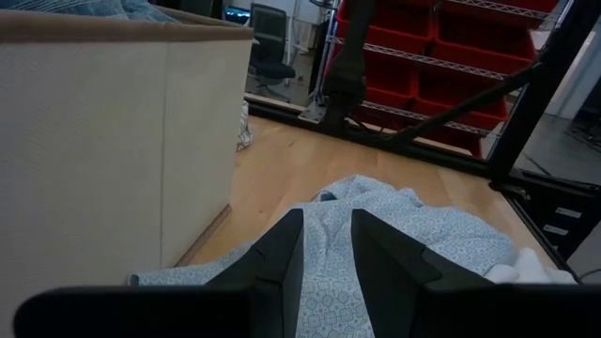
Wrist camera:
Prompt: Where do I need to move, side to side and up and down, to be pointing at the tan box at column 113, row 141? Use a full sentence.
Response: In the plane at right angles to the fingers, the tool must move to align with the tan box at column 113, row 141 by 113 millimeters left and 15 millimeters up.

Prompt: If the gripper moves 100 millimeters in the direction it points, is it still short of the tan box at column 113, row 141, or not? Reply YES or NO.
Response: NO.

